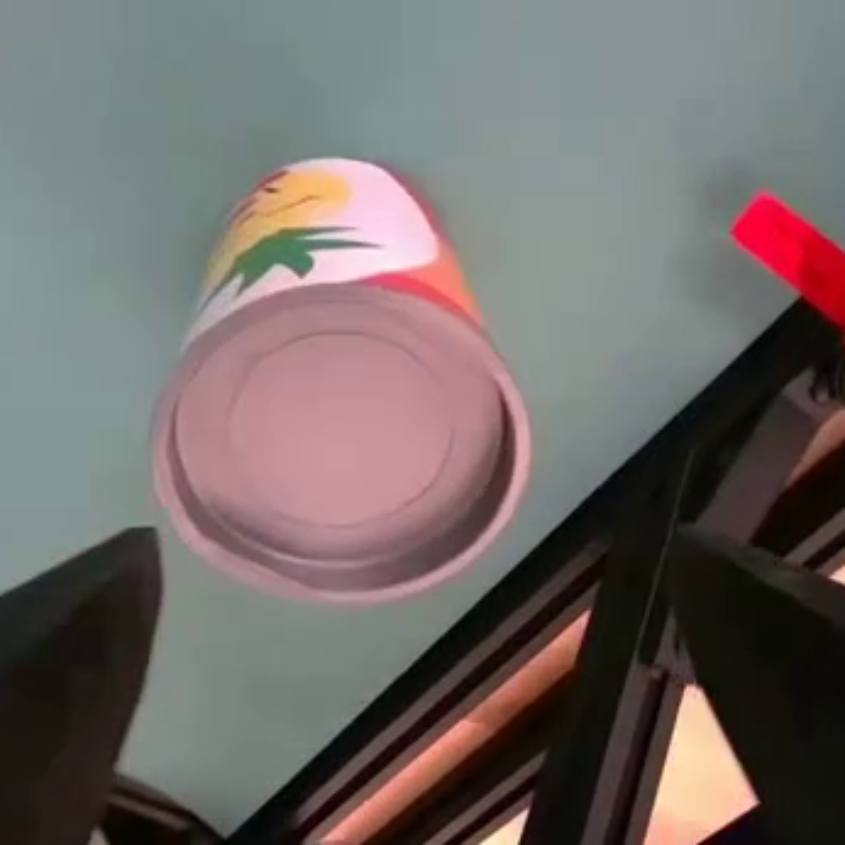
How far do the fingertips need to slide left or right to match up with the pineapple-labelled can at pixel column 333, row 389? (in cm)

For the pineapple-labelled can at pixel column 333, row 389: 1.6 centimetres to the left.

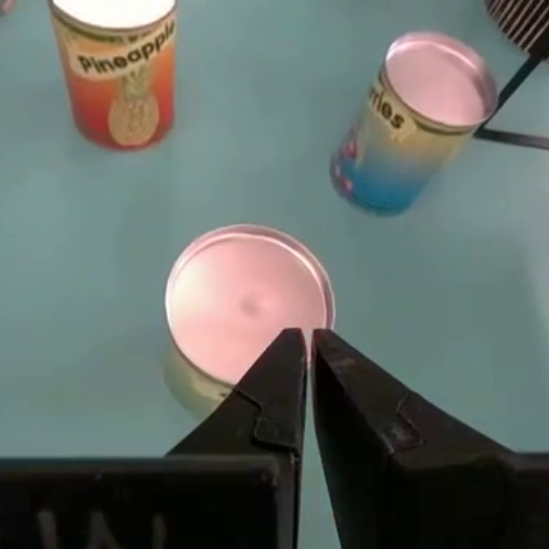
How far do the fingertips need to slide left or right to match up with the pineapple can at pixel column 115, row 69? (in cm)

For the pineapple can at pixel column 115, row 69: 9.4 centimetres to the left.

